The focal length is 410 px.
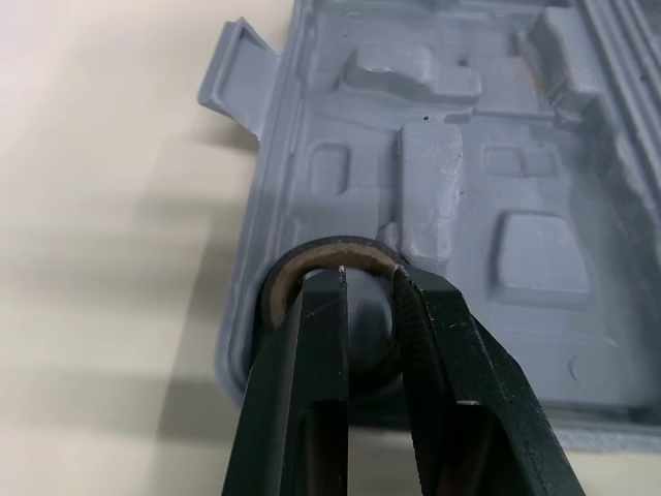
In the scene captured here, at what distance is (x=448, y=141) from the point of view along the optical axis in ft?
0.43

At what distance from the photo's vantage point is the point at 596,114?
0.475 ft

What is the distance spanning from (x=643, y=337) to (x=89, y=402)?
0.494ft

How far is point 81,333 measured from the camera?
11.8 cm

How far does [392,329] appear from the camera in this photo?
4.07 inches

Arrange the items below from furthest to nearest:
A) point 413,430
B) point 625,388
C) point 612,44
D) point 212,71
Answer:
point 612,44
point 212,71
point 625,388
point 413,430

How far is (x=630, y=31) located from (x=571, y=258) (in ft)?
0.35

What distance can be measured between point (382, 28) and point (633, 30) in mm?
99

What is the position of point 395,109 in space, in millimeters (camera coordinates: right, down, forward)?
(23, -50, 148)

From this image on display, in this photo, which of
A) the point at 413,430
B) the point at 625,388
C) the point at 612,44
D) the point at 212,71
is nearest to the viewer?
the point at 413,430

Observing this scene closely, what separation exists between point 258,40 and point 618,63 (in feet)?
0.43

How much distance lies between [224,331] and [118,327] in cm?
4.2

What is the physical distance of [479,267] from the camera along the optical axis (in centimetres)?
11.9

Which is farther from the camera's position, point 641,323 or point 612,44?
point 612,44

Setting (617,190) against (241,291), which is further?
(617,190)

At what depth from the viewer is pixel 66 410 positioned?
4.23 inches

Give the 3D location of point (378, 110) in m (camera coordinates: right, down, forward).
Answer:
(0.017, -0.049, 0.147)

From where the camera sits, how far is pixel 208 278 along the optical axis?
0.411 ft

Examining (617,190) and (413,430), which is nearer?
(413,430)

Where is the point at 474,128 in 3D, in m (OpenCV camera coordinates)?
(0.052, -0.042, 0.146)

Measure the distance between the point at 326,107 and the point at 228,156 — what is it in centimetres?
4.0

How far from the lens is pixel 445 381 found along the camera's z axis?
0.06 meters

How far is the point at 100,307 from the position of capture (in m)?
0.12
